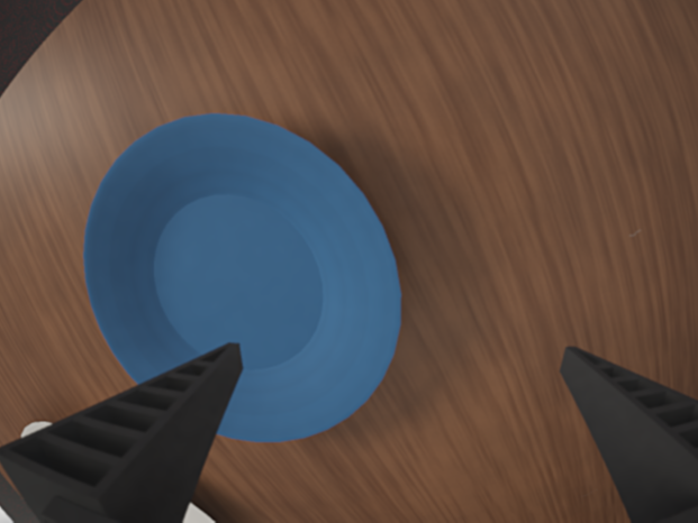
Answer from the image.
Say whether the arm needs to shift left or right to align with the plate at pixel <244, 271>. left
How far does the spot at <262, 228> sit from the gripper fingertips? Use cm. around 9.3 centimetres
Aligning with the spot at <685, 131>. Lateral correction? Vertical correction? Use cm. right by 14.9 centimetres, up by 8.4 centimetres
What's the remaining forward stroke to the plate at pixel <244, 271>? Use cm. around 6.4 centimetres
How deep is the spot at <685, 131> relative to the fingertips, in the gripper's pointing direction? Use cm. around 5.9 centimetres
